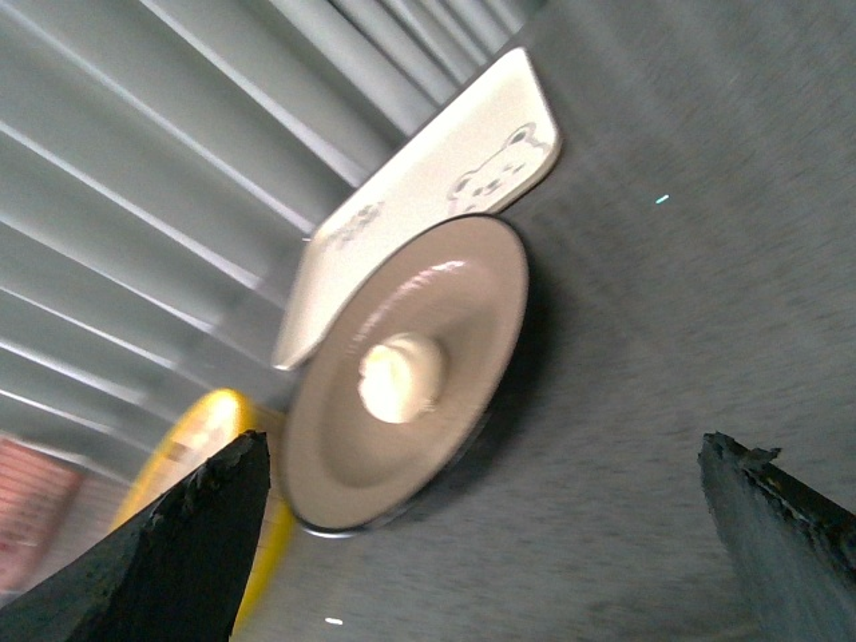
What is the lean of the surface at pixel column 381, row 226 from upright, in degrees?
89
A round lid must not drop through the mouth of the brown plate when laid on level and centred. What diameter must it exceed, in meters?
0.20
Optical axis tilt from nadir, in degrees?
61
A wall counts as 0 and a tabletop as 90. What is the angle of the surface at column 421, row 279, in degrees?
59
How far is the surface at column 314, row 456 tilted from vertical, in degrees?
64
